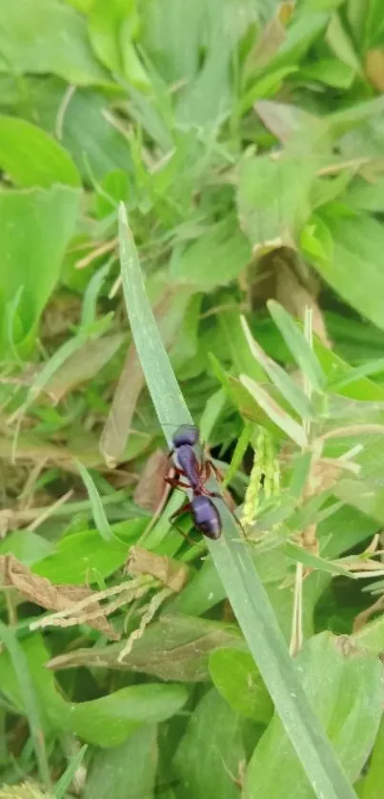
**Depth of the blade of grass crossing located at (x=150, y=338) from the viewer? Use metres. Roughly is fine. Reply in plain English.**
In camera coordinates, the blade of grass crossing located at (x=150, y=338) has a depth of 0.13 m.

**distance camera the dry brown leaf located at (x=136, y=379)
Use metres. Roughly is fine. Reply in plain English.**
The dry brown leaf located at (x=136, y=379) appears at a camera distance of 0.15 m.

